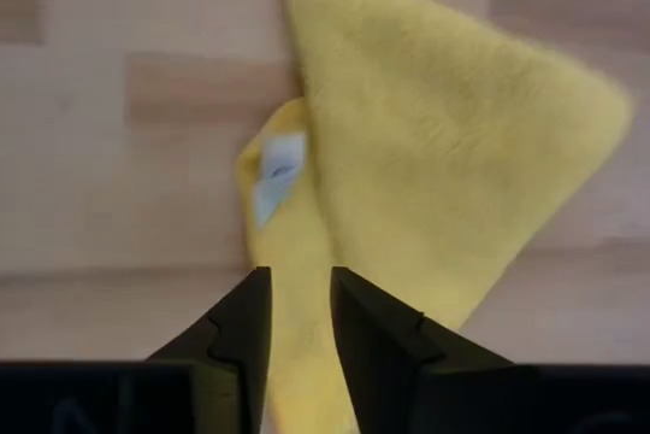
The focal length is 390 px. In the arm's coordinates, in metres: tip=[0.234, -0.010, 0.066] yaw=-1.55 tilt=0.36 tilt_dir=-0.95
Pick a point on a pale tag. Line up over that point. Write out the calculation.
Pale tag: pixel (276, 177)
Going straight down, the gripper lands at: (239, 237)
Gap right in the image ≈ 0.017 m
Gap up in the image ≈ 0.029 m
Image right, in the arm's axes = (cos(yaw), sin(yaw)) = (cos(-1.55), sin(-1.55)) = (0.021, -1.000)
Image up, in the arm's axes = (-sin(yaw), cos(yaw)) = (1.000, 0.021)
Move = gap right · image right + gap up · image up = 0.017 · (0.021, -1.000) + 0.029 · (1.000, 0.021) = (0.029, -0.016) m
Goal = tip + move = (0.234, -0.010) + (0.029, -0.016) = (0.263, -0.026) m
Distance to move = √(0.029² + (-0.016)²) = 0.033 m
Lined up already (within 0.02 m)? 0.033 ≥ 0.02, so no
